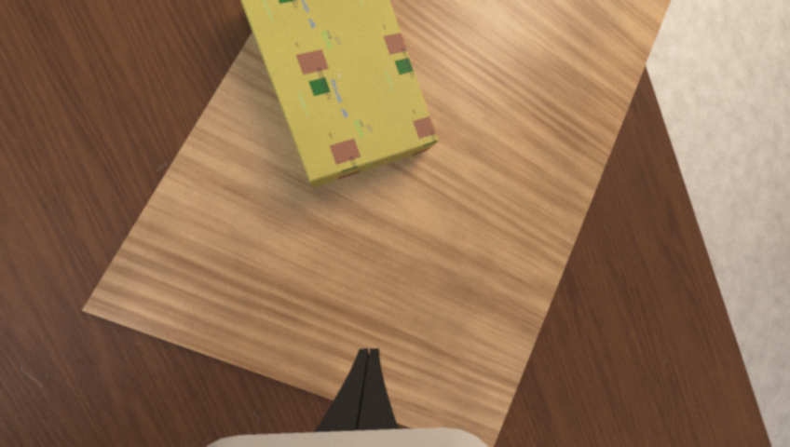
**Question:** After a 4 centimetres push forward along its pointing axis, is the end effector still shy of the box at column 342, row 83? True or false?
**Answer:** True.

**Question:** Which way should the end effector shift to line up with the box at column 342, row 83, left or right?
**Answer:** Left.

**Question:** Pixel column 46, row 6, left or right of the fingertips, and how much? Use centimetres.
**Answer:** 17.0 centimetres to the left.

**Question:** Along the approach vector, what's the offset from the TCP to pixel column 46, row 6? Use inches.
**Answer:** 2.2 inches.

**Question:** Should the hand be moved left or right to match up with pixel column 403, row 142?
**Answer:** Right.

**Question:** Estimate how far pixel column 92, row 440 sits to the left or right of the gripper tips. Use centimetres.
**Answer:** 14.7 centimetres to the left.

